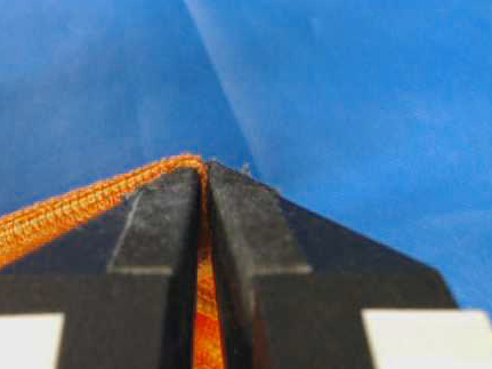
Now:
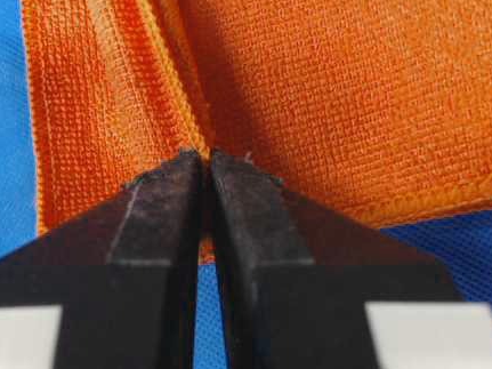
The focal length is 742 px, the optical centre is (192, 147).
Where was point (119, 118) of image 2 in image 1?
out of view
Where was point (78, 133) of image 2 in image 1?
out of view
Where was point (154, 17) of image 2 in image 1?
out of view
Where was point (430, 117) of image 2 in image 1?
out of view
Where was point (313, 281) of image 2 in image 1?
on the gripper
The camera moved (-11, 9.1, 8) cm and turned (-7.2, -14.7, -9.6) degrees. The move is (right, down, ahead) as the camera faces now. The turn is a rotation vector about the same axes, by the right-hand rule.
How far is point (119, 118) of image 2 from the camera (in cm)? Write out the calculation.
Same point in image 1: out of view, so can't triangulate
Depth ≈ 18.4 cm
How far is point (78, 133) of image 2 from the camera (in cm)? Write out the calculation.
Same point in image 1: out of view, so can't triangulate
Depth ≈ 18.7 cm
